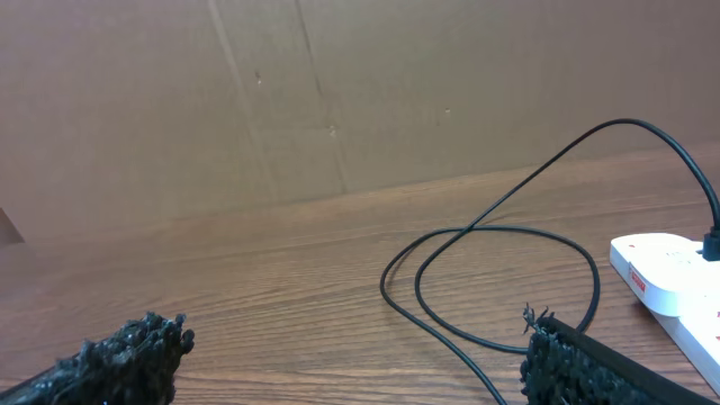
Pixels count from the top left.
* **TCP to the connector located at 711,242 along tool axis:** 14.4 centimetres
* **TCP lateral offset to the connector located at 711,242:** 24.2 centimetres to the right
